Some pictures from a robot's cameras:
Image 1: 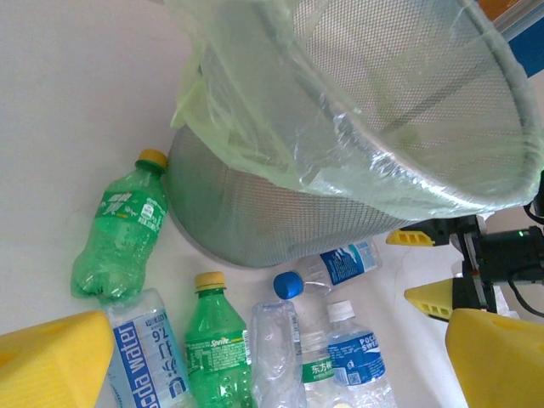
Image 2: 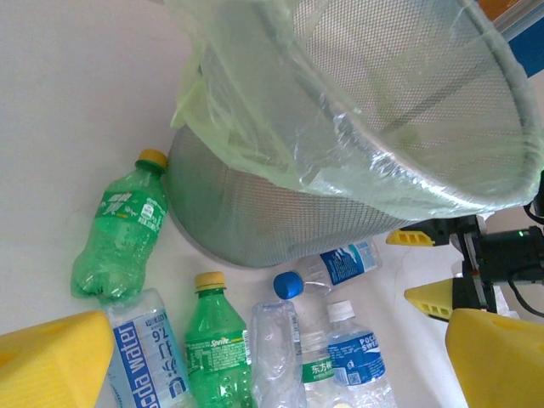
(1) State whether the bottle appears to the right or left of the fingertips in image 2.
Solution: Left.
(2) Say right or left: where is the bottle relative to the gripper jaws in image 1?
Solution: Left.
